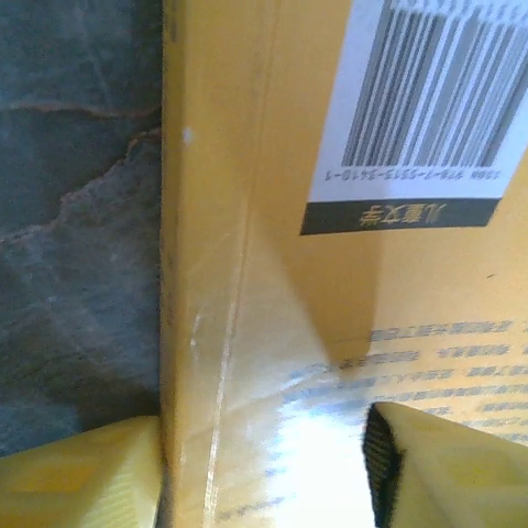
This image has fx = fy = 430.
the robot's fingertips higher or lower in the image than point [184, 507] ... Higher.
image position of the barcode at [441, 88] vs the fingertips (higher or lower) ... Higher.
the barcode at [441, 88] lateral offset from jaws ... Right 0.027 metres.
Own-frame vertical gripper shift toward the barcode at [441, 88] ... Up.
